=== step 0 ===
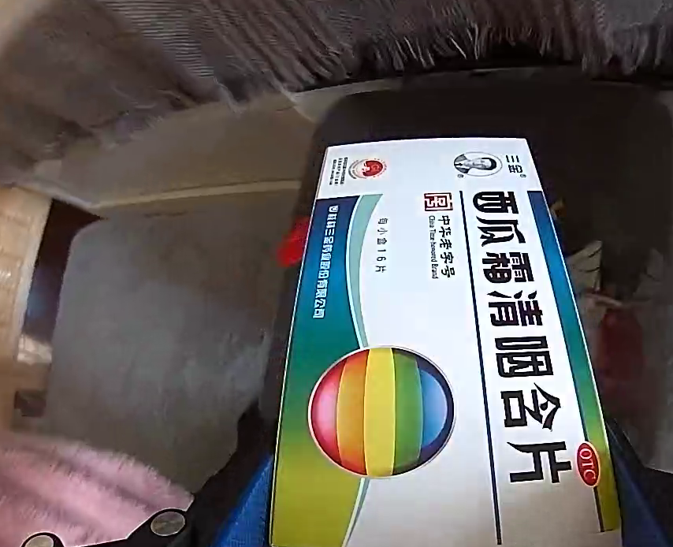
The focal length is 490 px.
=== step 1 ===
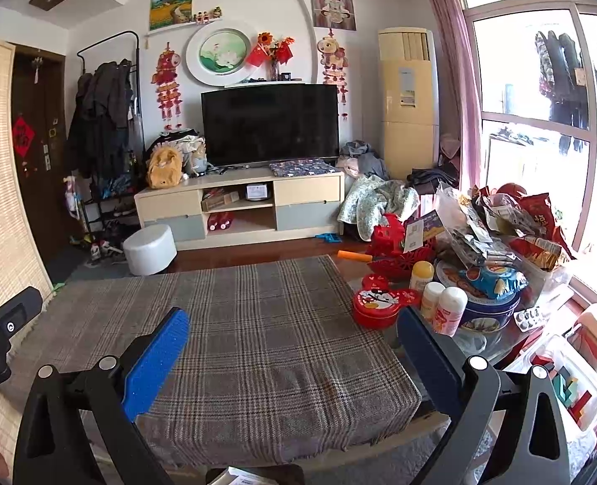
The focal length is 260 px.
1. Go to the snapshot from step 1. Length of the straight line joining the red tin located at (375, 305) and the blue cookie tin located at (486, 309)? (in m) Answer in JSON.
{"answer_m": 0.25}
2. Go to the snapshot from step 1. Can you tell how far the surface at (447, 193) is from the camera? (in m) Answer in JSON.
{"answer_m": 0.66}
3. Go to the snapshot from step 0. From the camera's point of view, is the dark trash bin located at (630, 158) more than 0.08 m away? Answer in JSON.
{"answer": true}
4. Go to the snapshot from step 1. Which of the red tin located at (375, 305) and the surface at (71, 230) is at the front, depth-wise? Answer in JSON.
{"answer": "red tin located at (375, 305)"}
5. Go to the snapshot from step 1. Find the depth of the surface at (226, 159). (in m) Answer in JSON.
{"answer_m": 1.88}
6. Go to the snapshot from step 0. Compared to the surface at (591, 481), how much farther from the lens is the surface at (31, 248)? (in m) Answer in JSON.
{"answer_m": 0.85}
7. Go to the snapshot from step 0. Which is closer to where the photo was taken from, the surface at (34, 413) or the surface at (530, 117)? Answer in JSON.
{"answer": "surface at (530, 117)"}
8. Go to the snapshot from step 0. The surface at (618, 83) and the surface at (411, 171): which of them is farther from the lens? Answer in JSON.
{"answer": "surface at (618, 83)"}
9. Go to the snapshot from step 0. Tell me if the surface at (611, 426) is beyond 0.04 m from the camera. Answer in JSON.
{"answer": true}
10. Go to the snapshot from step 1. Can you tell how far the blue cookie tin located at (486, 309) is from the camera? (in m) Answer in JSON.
{"answer_m": 0.42}
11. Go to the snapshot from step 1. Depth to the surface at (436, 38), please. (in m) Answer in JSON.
{"answer_m": 1.37}
